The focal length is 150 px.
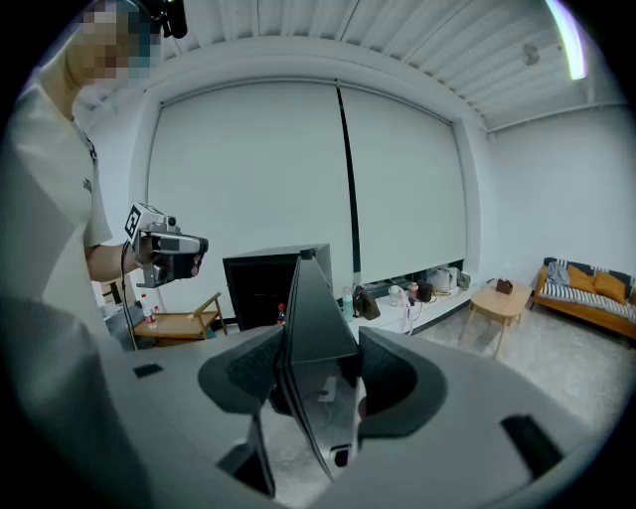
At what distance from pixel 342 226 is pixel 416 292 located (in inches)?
38.71

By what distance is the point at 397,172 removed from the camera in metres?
1.255

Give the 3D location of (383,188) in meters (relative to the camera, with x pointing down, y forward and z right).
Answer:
(-0.604, 1.240, 0.567)

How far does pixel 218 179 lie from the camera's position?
95.3 centimetres

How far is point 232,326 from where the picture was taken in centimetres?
109.1

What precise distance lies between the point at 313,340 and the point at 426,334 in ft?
6.181

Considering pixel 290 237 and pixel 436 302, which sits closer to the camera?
pixel 290 237

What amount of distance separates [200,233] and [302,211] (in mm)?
827

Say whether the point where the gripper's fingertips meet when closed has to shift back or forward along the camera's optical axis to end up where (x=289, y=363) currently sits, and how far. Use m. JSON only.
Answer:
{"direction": "back", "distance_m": 0.027}

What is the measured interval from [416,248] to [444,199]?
77.4 centimetres

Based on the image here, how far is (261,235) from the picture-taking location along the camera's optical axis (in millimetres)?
1095

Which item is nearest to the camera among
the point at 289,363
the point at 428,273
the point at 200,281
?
the point at 289,363

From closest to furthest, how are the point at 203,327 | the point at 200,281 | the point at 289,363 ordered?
the point at 289,363 < the point at 203,327 < the point at 200,281

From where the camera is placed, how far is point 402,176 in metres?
1.273

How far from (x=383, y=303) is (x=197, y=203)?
183.6cm

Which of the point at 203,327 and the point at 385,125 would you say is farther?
the point at 385,125

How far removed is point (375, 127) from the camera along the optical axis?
1143 mm

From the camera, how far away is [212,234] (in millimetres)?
1003

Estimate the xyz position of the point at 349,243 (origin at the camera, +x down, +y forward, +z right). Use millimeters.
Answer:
(-102, 1265, 246)

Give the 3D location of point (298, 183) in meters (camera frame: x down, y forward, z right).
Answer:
(-0.559, 1.100, -0.171)

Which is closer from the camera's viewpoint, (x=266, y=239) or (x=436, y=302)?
(x=266, y=239)

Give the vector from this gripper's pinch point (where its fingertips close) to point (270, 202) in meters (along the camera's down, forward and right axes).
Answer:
(-0.454, 0.968, -0.371)

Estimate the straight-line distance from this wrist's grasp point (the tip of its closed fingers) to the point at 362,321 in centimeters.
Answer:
121.8

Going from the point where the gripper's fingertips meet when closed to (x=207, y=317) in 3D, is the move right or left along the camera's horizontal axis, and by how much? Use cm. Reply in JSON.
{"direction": "left", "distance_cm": 72.7}

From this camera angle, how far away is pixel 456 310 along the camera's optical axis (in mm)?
1527

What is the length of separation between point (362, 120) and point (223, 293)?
77.74 inches

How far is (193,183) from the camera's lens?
0.906 metres
